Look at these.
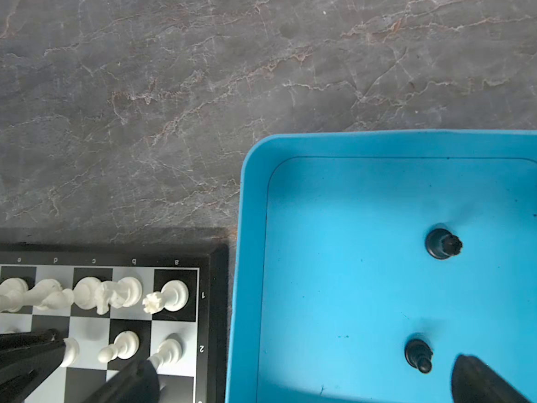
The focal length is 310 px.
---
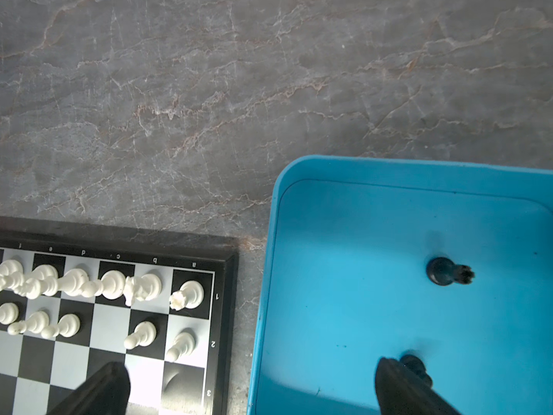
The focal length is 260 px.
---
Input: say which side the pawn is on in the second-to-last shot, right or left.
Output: Right
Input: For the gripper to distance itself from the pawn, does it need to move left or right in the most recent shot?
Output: Right
